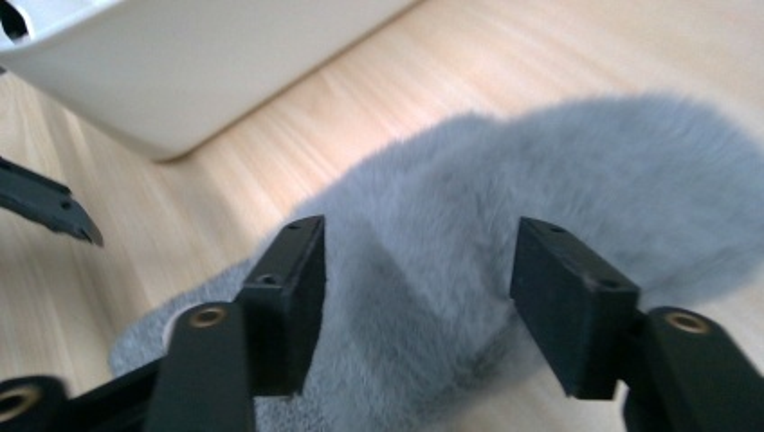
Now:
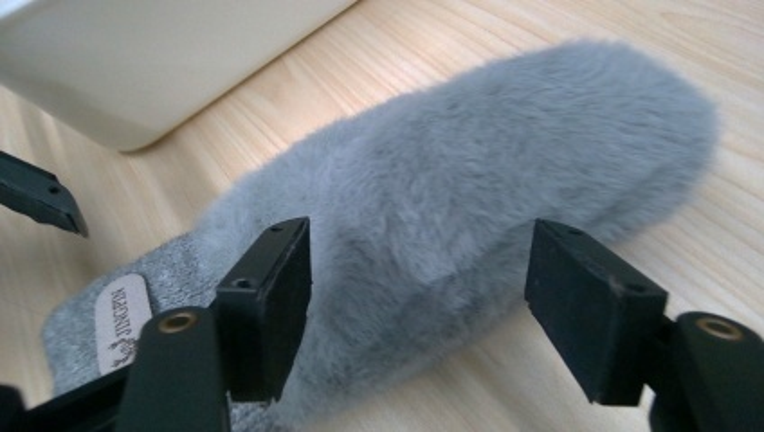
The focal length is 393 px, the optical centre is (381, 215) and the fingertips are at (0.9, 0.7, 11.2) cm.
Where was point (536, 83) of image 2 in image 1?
[611, 138]
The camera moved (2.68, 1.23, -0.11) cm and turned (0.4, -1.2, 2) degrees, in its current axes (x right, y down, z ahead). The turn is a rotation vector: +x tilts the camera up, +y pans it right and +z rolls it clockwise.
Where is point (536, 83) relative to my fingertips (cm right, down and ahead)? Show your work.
In image 1: (611, 138)
Lens distortion: small
Without the rotation = (611, 138) rotated by (-0.4, 1.2, -2) degrees = (619, 132)
Parallax in x = 619 - 536 = 83 px
Pixels from centre = 619 - 381 = 238 px
Depth = (focal length * move right - pixels from centre * move ahead) / parallax = (393 * 2.68 - 238 * (-0.11)) / 83 = (1053.24 - (-26.18)) / 83 = 1079.42 / 83 = 13.0 cm
Right of the camera = (x - centre x) * depth / focal length = (536 - 381) * 13.0 / 393 = 5.1 cm
Down from the camera = (y - centre y) * depth / focal length = (83 - 215) * 13.0 / 393 = -4.4 cm
From the fingertips = (right, down, depth) - fingertips = (5.1, -4.4, 13.0) - (0.9, 0.7, 11.2) = (4.2, -5.1, 1.8) cm
Would closing now pinch that exact spot? no
